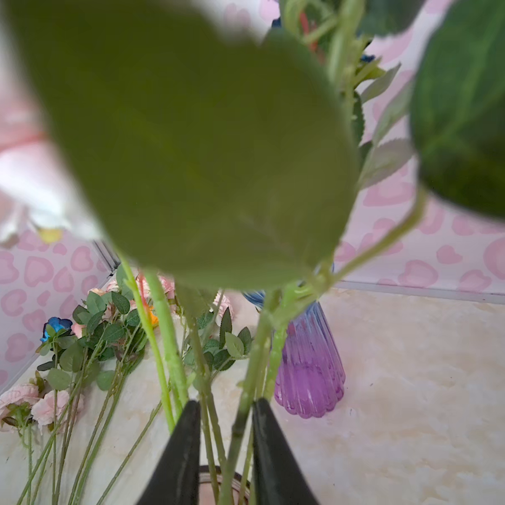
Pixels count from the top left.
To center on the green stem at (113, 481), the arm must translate left.
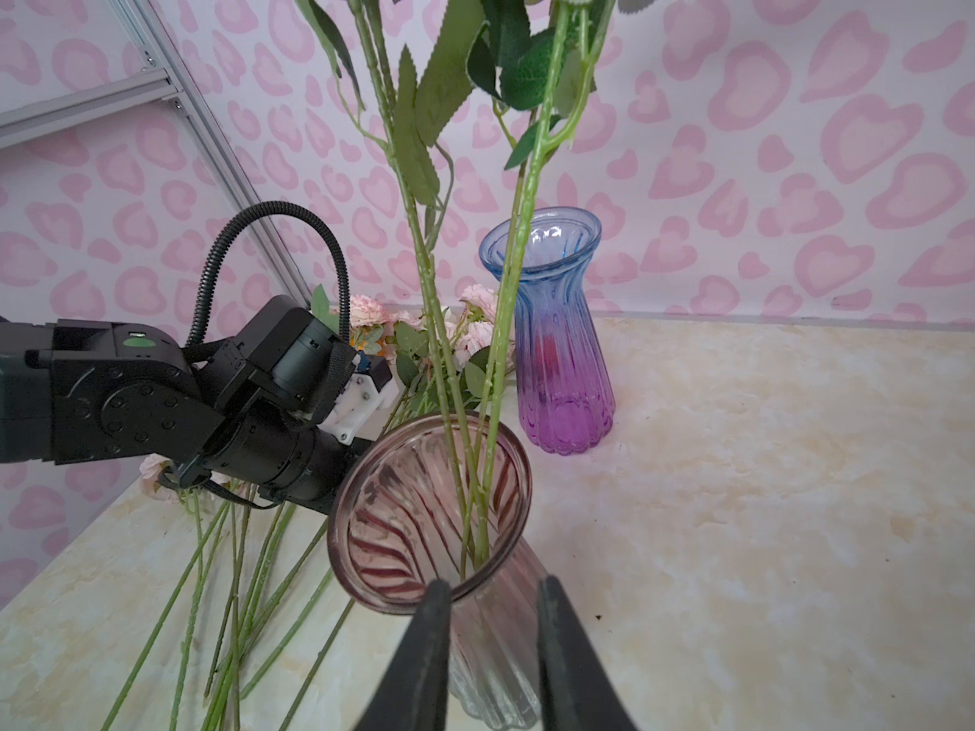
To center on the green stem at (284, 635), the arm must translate left.
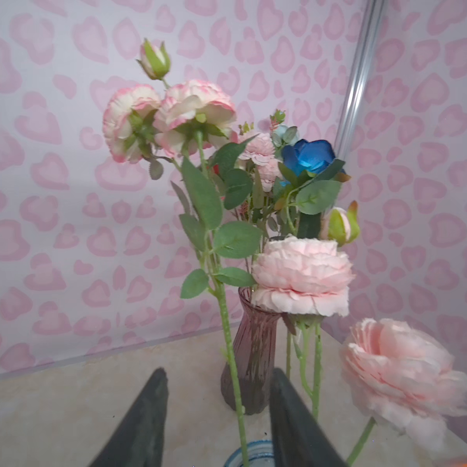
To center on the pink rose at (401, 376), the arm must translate right.
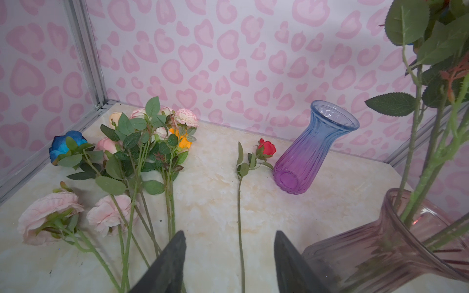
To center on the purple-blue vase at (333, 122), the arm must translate right.
